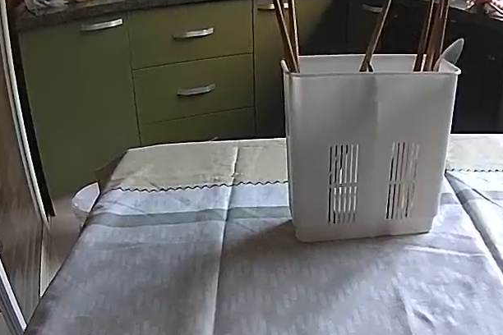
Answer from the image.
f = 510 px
<question>Is the width of the white utensil holder near (365, 139) over 18 centimeters?</question>
<answer>no</answer>
<question>Which way sideways should the white utensil holder near (365, 139) move so that it sits halfway across the photo horizontally?</question>
<answer>left</answer>
